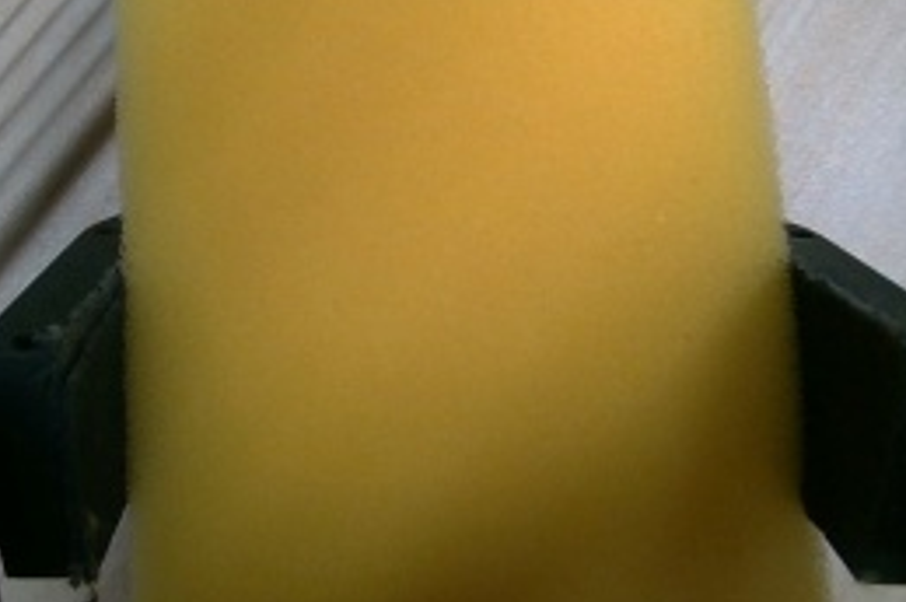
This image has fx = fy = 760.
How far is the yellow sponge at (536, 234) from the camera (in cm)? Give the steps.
True span ≈ 6.8 cm
Opposite edges: (128, 247), (778, 227)
Span in pixels = √((778 − 128)² + (247 − 227)²) = 650 px
Distance from the camera = focal length × true span ÷ span in pixels = 760 × 6.8 ÷ 650 = 8.0 cm
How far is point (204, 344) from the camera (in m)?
0.08
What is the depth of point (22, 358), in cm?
6.4
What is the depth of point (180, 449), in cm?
7.6
